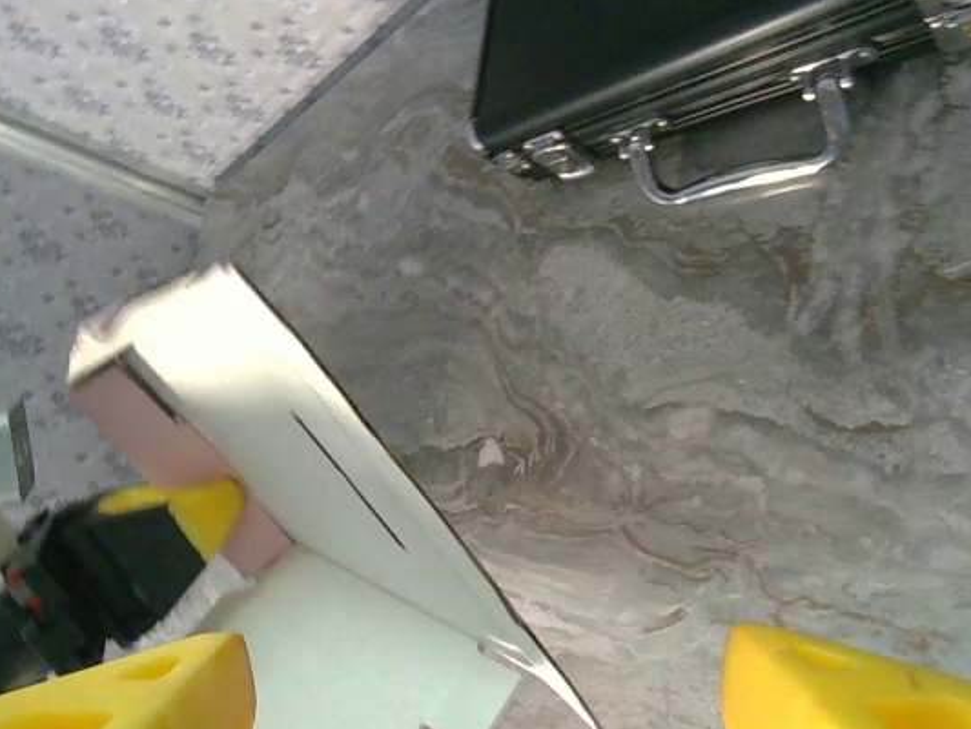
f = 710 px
The gap from the gripper tips to the black case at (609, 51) is around 33 cm.
Taken left-right from the claw, the metal handle is located 14 cm right.
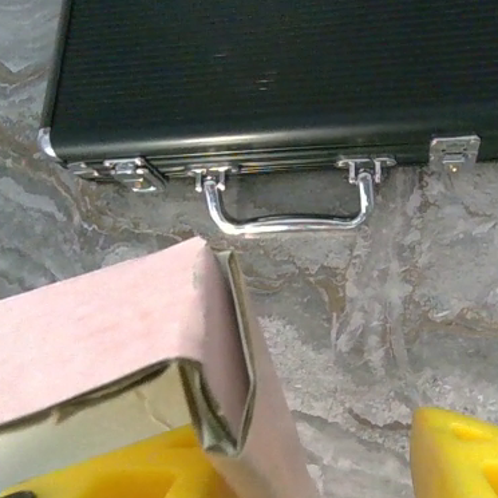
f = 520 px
The gap from the gripper tips to the metal handle is around 25 cm.
Taken left-right from the claw, the case is located 5 cm left.
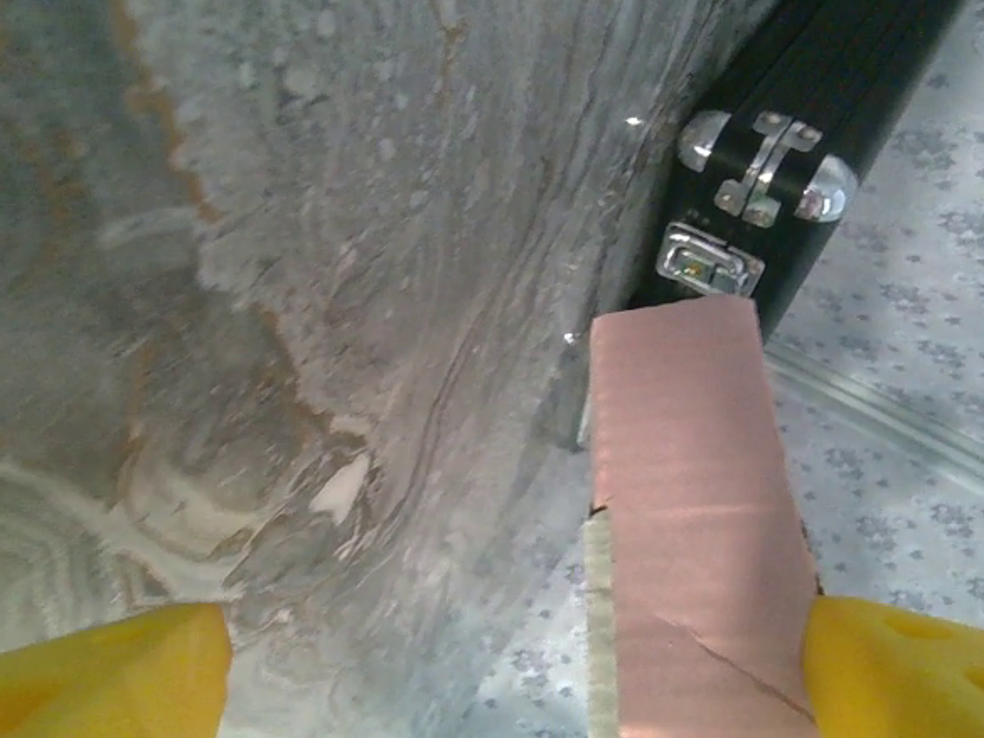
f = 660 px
The gap from the gripper tips to the black case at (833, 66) is around 25 cm.
